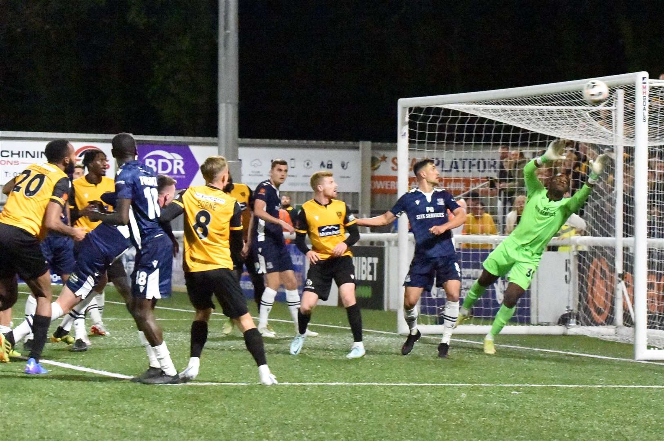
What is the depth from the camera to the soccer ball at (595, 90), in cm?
1978.1
